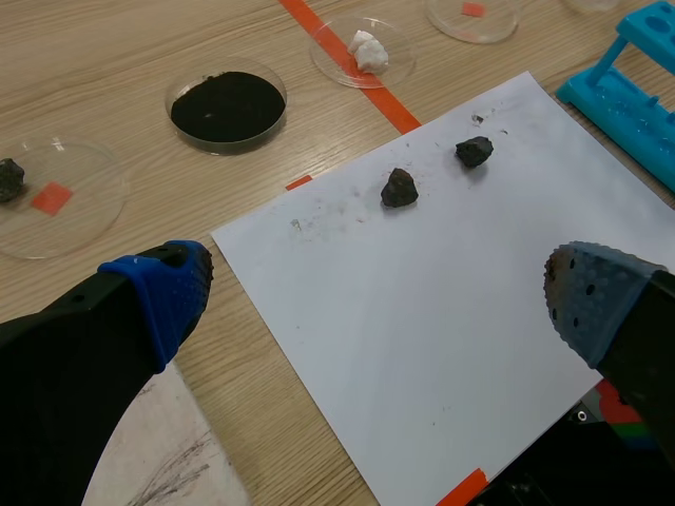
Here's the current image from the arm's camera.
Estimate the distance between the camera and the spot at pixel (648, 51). Its depth is about 28.7 cm.
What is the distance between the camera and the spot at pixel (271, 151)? About 30.2 cm from the camera.
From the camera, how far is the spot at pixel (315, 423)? It's about 22.2 cm away.
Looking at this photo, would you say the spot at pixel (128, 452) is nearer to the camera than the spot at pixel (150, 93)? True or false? true
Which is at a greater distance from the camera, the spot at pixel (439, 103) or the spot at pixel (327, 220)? My answer is the spot at pixel (439, 103).
